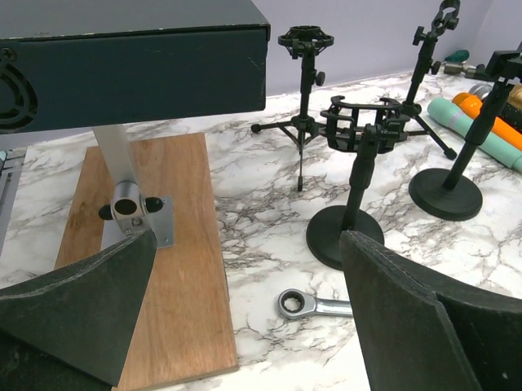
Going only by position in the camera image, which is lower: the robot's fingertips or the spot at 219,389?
The spot at 219,389.
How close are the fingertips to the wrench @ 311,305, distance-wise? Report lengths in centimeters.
26.7 centimetres.
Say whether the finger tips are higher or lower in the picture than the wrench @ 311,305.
Higher.
